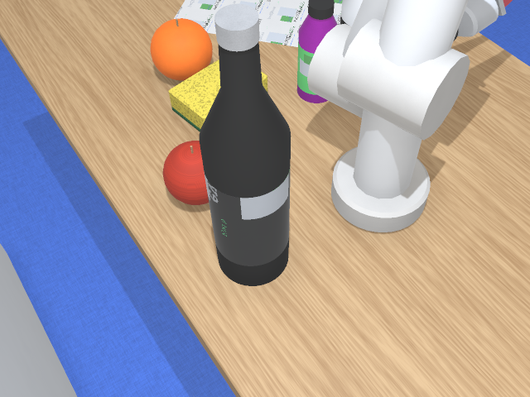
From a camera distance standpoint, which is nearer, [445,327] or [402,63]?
[402,63]

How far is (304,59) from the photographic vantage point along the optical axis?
0.734 m

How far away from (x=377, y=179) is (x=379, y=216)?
41 mm

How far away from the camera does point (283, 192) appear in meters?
0.519

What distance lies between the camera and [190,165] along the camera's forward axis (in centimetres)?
63.4

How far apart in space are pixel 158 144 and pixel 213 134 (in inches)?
11.46

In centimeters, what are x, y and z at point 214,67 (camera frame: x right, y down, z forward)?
(-6.5, -17.1, 77.6)

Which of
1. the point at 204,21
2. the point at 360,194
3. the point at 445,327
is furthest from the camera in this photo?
the point at 204,21

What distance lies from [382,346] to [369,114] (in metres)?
0.223

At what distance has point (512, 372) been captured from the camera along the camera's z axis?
1.822 feet

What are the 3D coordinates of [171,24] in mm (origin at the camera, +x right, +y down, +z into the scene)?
(-121, -225, 769)

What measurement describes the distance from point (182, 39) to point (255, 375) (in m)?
0.428

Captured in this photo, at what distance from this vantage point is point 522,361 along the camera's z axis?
0.562 meters

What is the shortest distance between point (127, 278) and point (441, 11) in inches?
41.51

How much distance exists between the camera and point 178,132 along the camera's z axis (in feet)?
2.473

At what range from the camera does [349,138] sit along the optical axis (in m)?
0.741

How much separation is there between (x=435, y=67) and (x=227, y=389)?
887mm

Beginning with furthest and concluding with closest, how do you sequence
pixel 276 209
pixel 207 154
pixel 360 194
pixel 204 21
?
pixel 204 21
pixel 360 194
pixel 276 209
pixel 207 154

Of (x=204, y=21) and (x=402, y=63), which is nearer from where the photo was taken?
(x=402, y=63)

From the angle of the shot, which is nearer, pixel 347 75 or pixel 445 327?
pixel 347 75

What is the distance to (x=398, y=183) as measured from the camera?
62.1 centimetres

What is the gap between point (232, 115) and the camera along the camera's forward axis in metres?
0.448

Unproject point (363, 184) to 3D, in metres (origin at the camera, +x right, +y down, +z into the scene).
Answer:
(0.106, -0.015, 0.636)
